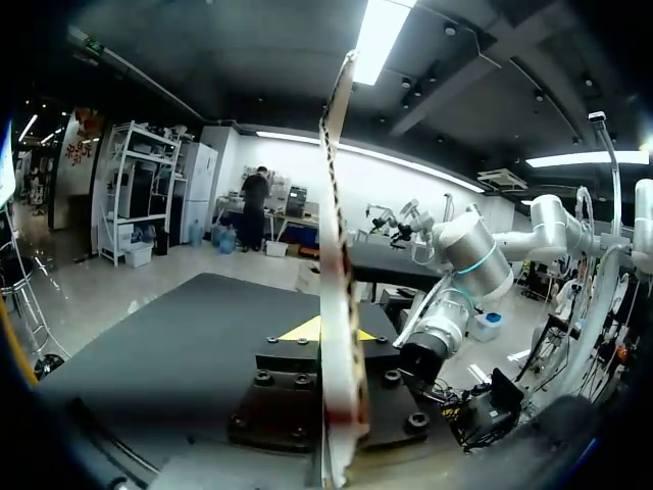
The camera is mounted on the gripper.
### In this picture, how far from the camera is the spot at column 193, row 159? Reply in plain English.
The camera is 316 centimeters from the spot at column 193, row 159.

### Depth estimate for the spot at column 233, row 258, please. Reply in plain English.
Depth: 334 centimeters.

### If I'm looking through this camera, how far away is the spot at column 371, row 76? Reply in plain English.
About 165 centimeters from the camera.

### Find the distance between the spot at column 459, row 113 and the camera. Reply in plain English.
Depth: 288 centimeters.

